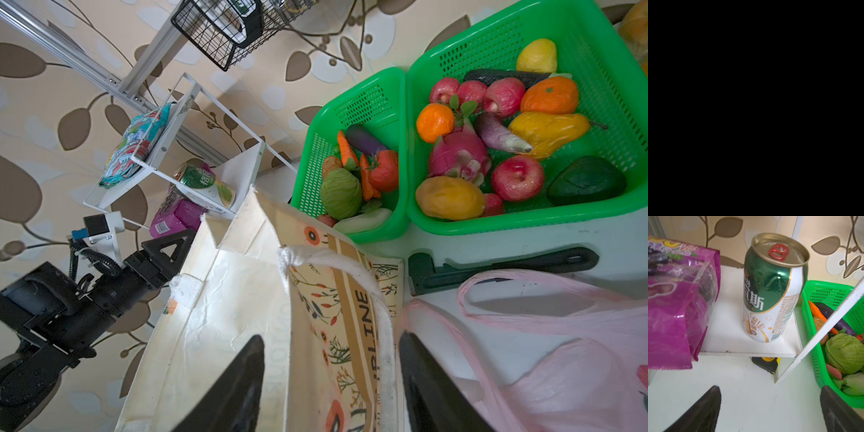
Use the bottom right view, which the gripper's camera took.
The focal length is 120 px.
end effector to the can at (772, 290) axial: 5 cm.
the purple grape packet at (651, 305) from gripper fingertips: 12 cm.
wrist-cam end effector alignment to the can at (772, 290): Right by 0 cm / up by 6 cm.
